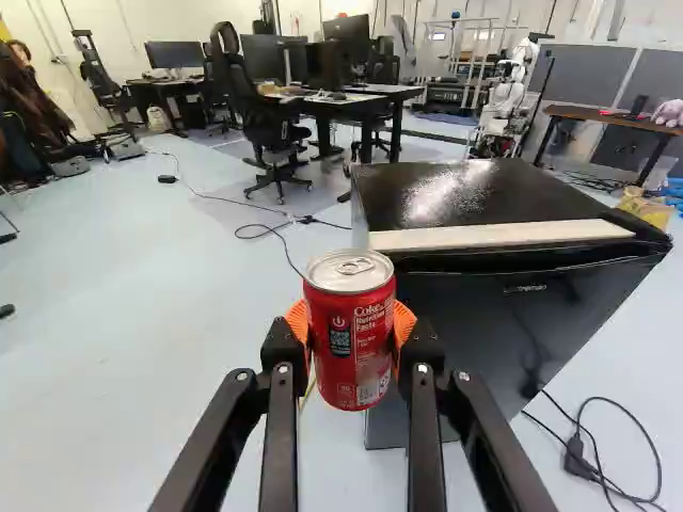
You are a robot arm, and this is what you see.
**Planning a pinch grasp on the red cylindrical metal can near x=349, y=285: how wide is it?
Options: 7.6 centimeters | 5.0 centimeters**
5.0 centimeters

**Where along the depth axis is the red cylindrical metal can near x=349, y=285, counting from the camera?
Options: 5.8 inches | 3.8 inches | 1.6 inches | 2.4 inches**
5.8 inches

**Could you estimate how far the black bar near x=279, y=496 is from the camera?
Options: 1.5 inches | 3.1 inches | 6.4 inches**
3.1 inches

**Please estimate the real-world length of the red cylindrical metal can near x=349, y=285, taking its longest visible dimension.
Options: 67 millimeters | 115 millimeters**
115 millimeters

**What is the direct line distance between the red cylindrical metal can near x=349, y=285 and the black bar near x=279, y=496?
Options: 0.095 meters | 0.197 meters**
0.095 meters

